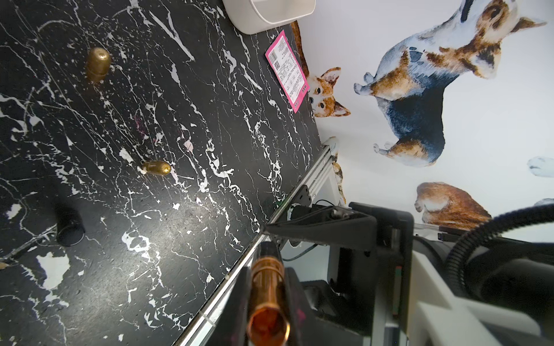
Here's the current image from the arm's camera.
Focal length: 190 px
Using depth, how far is the loose black cap at (69, 228) from the lipstick at (268, 287)? A rough figure will do. 211 mm.
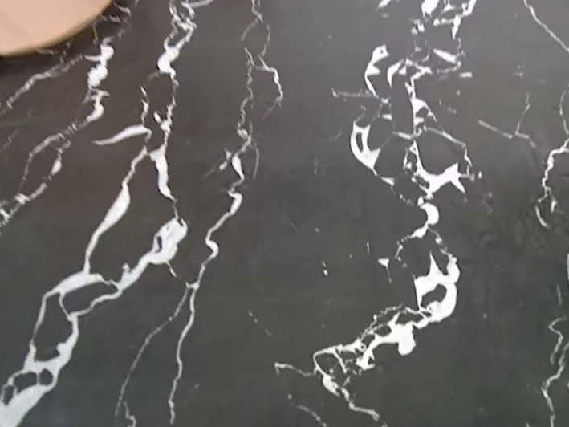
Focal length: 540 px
Using depth, how far is the point at (107, 18) from the point at (89, 213)? A rough figure will do. 128 mm.
